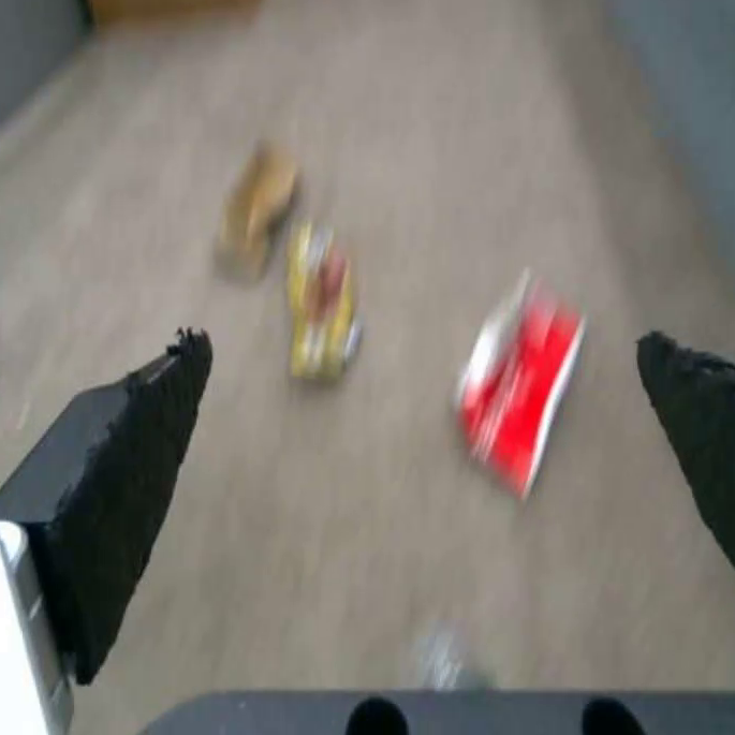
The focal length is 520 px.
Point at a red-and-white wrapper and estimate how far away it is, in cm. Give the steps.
Location: (517, 375)
Opposite edges: (467, 366), (561, 398)
Span in the image = sqrt((561 - 467)^2 + (398 - 366)^2) = 99 px
Physical span: about 8.8 cm
Distance from the camera = focal length * physical span / span in the image = 520 * 8.8 / 99 = 46.2 cm
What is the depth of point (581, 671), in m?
0.35
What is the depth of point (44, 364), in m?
0.60
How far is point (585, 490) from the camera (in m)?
0.43
